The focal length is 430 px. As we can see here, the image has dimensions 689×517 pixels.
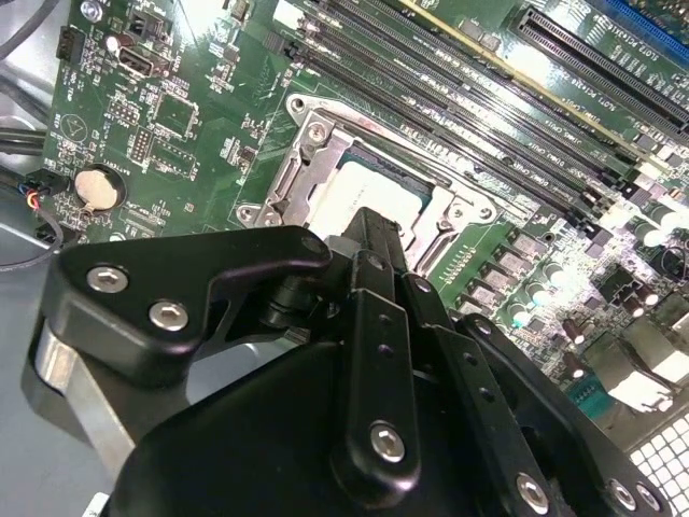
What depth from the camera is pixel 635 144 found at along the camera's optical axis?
0.172 metres

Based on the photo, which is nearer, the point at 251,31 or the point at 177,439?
the point at 177,439

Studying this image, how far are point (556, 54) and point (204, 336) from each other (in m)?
0.159

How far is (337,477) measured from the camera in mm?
61

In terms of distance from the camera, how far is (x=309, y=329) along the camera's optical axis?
11.2cm

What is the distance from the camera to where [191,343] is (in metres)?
0.068

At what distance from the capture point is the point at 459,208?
18.6cm

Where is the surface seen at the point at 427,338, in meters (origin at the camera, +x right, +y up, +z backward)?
(0.020, -0.020, -0.102)

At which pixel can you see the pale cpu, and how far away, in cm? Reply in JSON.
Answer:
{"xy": [350, 194], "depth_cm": 18.6}

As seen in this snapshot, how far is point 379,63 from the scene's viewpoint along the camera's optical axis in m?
0.166

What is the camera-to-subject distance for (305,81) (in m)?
0.174

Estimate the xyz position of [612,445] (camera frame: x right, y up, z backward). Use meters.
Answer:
(0.057, -0.040, -0.089)

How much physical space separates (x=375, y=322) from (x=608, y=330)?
182mm

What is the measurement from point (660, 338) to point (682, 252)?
0.132 feet

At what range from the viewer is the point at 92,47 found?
0.575 feet

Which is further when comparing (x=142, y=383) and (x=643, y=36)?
(x=643, y=36)

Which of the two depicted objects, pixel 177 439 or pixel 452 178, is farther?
pixel 452 178

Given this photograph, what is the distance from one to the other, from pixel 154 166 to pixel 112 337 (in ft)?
0.497
